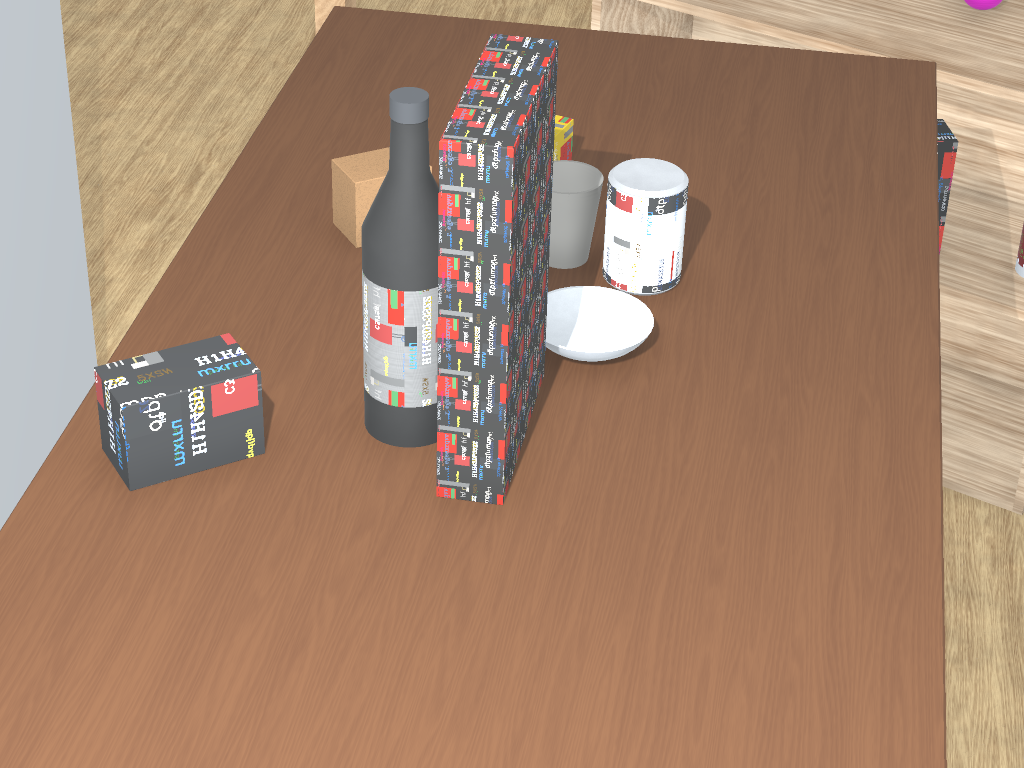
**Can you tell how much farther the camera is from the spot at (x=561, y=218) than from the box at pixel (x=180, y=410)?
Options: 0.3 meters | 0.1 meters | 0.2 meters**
0.3 meters

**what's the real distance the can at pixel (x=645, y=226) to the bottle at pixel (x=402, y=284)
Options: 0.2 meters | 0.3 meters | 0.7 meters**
0.3 meters

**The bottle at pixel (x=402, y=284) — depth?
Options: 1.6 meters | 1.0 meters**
1.6 meters

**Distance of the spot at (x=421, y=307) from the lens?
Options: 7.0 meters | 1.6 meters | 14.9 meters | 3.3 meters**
1.6 meters

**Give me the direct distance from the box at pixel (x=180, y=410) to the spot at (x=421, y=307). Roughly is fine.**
0.2 meters

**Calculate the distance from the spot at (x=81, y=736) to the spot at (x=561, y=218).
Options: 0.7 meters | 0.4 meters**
0.7 meters

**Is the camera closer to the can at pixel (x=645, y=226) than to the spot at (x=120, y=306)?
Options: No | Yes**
Yes

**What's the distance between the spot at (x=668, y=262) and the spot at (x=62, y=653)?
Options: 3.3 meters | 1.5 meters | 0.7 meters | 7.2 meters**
0.7 meters

